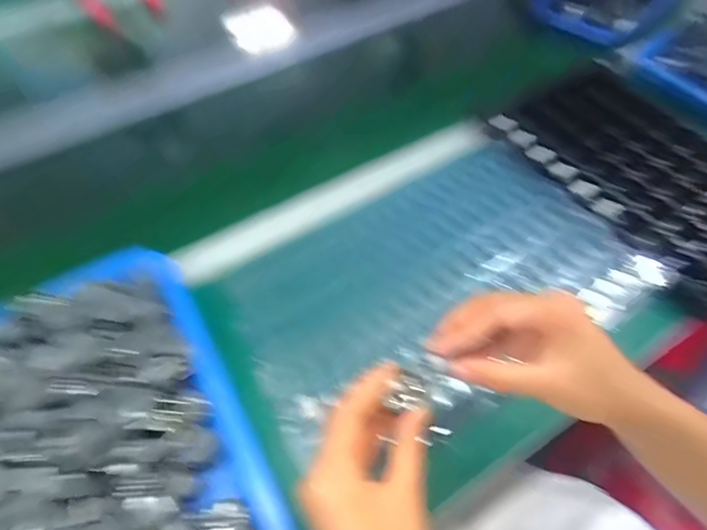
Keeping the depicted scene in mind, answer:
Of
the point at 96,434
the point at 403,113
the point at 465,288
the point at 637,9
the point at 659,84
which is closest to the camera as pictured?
the point at 96,434

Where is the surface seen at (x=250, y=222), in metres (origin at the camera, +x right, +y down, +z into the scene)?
(-0.185, -0.076, 0.757)

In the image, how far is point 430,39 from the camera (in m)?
1.221

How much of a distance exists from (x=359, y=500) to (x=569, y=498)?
13.90 inches

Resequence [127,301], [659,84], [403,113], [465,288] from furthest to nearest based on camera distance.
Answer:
[403,113], [659,84], [465,288], [127,301]

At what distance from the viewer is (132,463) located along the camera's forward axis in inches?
12.11

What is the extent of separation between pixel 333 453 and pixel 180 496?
0.152 meters

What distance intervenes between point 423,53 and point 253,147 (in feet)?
2.763

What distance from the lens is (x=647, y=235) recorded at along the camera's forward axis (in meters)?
0.424

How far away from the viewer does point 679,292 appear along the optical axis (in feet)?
1.305

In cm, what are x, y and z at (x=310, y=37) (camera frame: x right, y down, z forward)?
(-16.9, -90.3, 167.0)

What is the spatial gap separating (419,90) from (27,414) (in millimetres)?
1381

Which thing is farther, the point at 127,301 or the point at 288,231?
the point at 288,231

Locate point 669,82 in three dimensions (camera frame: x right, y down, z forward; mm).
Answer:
(413, -238, 549)

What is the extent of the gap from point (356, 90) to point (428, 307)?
60.48 inches

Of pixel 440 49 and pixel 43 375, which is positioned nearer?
pixel 43 375

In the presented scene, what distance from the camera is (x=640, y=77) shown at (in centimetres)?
56.3

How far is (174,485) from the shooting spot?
0.309 metres

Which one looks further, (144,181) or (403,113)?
(403,113)

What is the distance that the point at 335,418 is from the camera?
24.6cm

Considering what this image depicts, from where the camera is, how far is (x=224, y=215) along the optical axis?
2.483ft

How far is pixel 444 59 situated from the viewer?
120.6 cm

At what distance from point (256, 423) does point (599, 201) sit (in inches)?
16.03
